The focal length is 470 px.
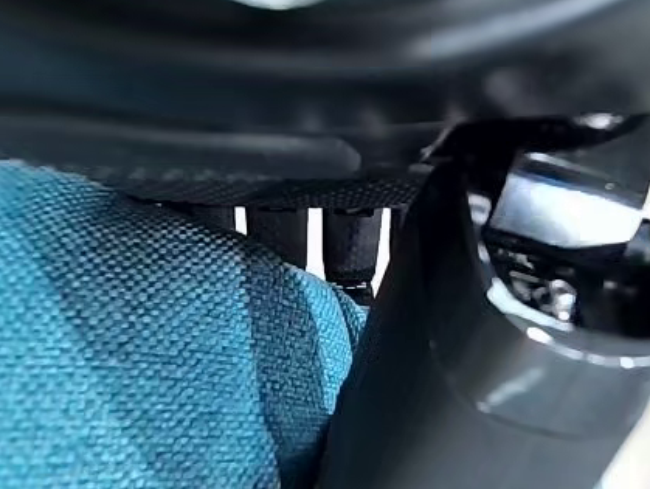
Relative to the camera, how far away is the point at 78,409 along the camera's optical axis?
0.070 metres

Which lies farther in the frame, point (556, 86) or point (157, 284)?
point (157, 284)

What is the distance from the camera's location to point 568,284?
0.063m

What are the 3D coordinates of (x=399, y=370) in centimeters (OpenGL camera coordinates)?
(1.1, -1.8, -6.8)

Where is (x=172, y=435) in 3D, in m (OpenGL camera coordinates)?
(-0.023, -0.029, -0.072)

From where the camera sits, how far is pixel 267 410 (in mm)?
80

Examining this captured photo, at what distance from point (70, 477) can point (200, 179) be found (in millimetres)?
47

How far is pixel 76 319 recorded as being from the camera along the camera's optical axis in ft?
0.237

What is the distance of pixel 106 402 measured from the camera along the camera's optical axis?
0.071m

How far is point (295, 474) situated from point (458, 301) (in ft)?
0.144

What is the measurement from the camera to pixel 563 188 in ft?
0.203

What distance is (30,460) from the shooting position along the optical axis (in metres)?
0.070

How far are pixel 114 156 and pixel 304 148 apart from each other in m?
0.024

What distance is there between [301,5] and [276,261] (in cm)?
5.3

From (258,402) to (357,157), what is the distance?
44mm

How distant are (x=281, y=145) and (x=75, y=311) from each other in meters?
0.040

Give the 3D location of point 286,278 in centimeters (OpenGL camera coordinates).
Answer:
(-0.7, -0.7, -9.2)

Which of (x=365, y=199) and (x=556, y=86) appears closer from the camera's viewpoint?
(x=556, y=86)

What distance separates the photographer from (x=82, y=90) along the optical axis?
54 mm

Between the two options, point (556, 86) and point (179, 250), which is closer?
point (556, 86)

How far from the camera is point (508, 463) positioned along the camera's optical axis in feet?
0.199
